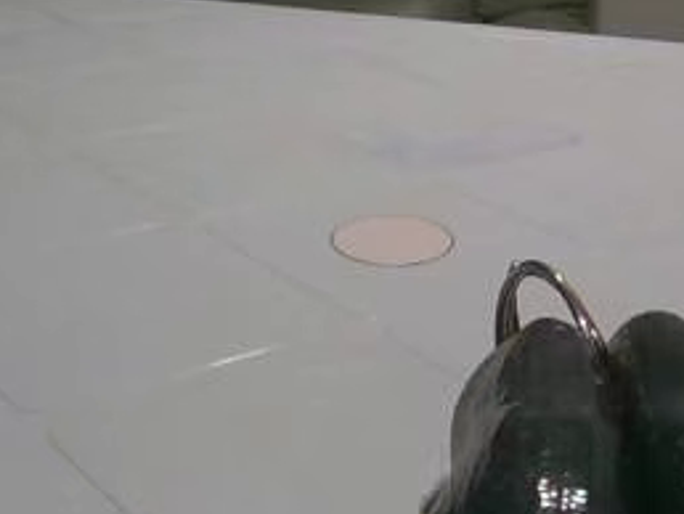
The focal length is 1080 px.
- Distance from camera to the surface at <104, 385>: does it exceed 0.1 meters?
= Yes.
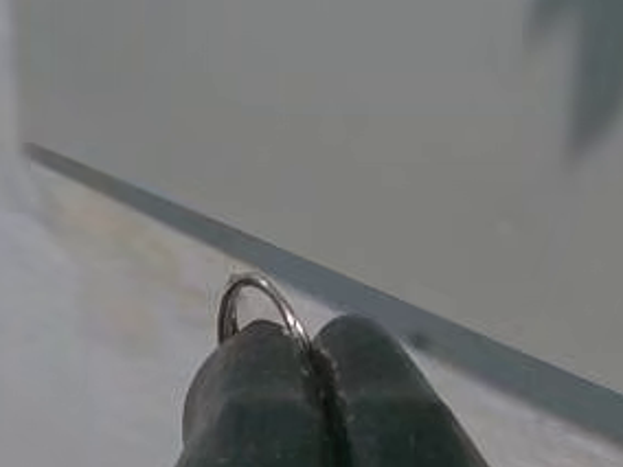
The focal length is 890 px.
- Distance from camera to the surface at <463, 380>: does it exceed 0.3 meters?
= No.
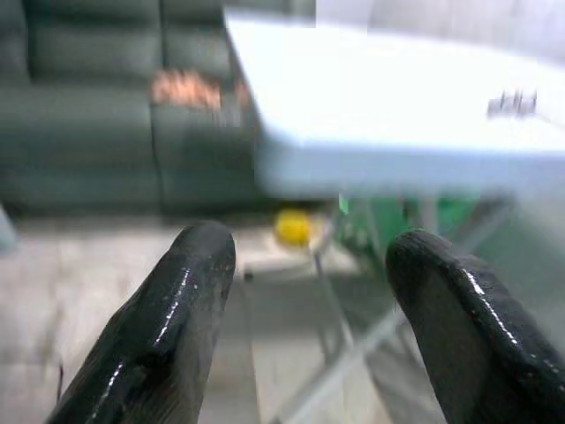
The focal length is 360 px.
- Distance from camera to the surface at <532, 64>: does it exceed 0.37 meters?
= Yes.
